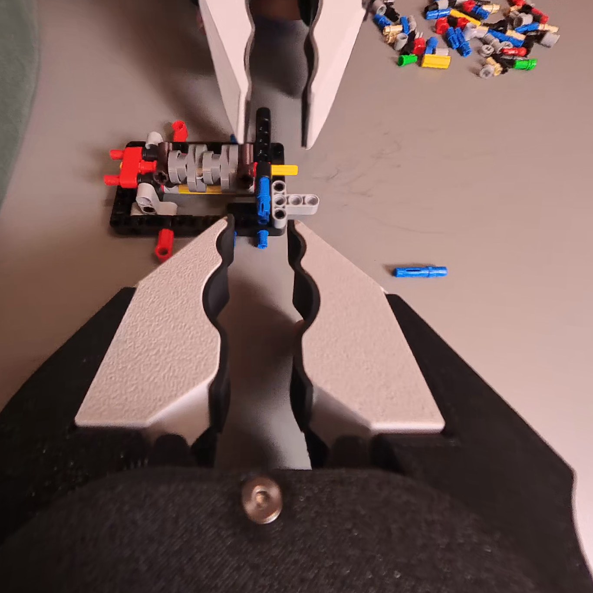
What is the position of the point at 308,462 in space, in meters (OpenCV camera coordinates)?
(0.003, 0.064, 0.150)

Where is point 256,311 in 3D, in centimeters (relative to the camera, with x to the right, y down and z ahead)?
(-2.0, 0.5, 16.6)

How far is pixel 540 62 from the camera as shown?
0.760 feet

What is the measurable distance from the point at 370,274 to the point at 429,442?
11.7 cm

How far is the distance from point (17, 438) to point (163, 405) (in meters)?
0.02

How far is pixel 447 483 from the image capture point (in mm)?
62

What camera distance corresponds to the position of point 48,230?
0.17 metres

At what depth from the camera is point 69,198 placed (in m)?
0.18

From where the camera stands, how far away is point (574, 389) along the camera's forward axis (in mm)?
167

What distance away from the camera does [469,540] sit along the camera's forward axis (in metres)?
0.05

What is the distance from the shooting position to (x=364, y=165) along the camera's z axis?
19.7 centimetres

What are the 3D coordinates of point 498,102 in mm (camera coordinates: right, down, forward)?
(124, -123, 218)

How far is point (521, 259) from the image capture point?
18.5 centimetres

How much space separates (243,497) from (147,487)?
0.01 m

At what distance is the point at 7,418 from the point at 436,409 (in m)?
0.08

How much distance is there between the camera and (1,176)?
17.7cm
